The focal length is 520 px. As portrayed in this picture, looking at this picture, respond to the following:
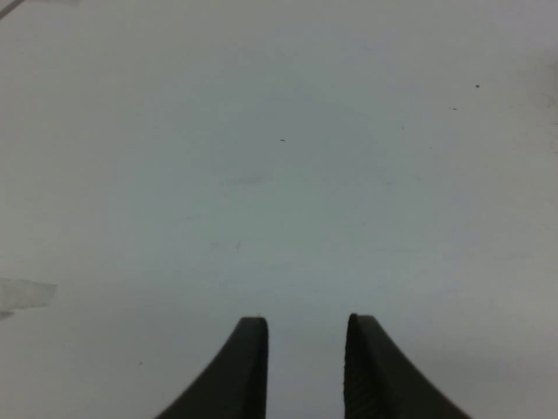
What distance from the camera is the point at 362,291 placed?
0.272 m

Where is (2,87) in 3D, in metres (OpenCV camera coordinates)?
(-0.203, -0.089, 0.392)

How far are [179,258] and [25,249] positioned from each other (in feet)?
0.263

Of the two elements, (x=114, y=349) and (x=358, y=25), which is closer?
(x=114, y=349)

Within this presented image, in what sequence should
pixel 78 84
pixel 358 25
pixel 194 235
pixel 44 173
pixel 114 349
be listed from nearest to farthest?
1. pixel 114 349
2. pixel 194 235
3. pixel 44 173
4. pixel 78 84
5. pixel 358 25

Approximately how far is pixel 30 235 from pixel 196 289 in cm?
9.8

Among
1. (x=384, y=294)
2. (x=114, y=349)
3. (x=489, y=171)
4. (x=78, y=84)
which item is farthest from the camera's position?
(x=78, y=84)

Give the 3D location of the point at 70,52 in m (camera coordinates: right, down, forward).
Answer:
(-0.171, -0.129, 0.438)

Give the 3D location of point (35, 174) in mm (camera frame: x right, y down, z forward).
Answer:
(-148, -21, 323)

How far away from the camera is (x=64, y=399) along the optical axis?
220 millimetres

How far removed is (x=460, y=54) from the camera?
0.485 meters

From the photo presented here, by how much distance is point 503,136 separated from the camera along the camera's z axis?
389 mm

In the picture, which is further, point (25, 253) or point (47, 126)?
point (47, 126)

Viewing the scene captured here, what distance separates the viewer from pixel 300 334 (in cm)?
25.0

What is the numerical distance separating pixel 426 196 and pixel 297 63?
0.607 feet

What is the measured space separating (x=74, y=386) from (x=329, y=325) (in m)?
0.117

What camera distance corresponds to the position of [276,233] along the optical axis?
0.299m

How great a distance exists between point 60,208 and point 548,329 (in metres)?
0.270

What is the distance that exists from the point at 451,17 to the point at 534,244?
329 mm

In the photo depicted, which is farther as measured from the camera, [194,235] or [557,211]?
[557,211]

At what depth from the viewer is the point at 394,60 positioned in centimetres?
46.8

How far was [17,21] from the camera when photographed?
47.3 centimetres

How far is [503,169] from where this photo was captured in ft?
1.174
